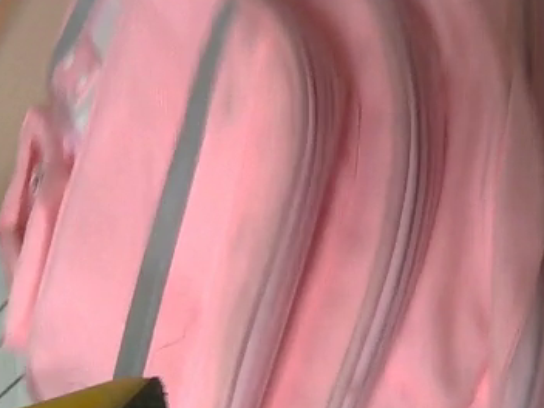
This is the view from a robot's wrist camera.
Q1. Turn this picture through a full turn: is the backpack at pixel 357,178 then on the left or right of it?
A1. right

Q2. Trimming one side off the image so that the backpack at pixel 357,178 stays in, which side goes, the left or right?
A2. left

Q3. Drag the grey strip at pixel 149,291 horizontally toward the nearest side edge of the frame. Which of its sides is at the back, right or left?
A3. right

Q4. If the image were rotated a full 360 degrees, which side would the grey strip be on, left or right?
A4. left

